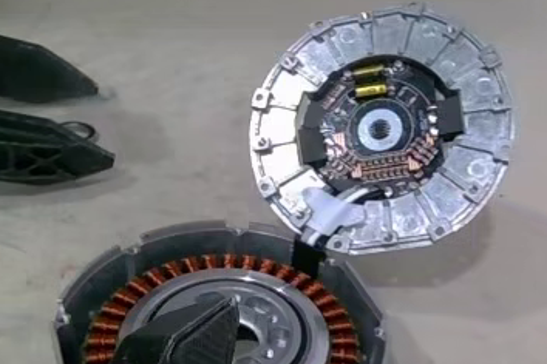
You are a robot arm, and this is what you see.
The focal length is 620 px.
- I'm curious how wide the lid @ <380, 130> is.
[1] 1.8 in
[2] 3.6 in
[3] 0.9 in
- [2]
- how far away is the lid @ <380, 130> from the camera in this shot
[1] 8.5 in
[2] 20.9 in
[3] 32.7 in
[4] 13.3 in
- [1]
